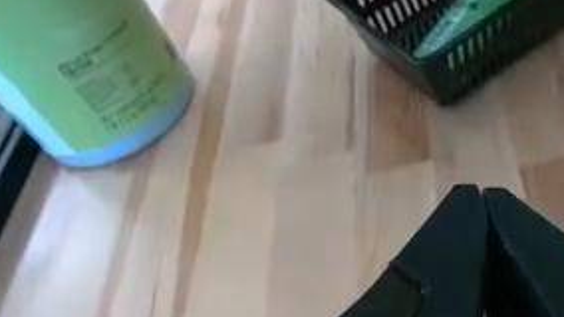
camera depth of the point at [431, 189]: 0.33 meters.
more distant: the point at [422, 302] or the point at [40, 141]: The point at [40, 141].
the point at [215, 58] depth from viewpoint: 0.50 meters.
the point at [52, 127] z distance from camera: 0.43 meters.
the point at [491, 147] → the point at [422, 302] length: 0.28 meters.
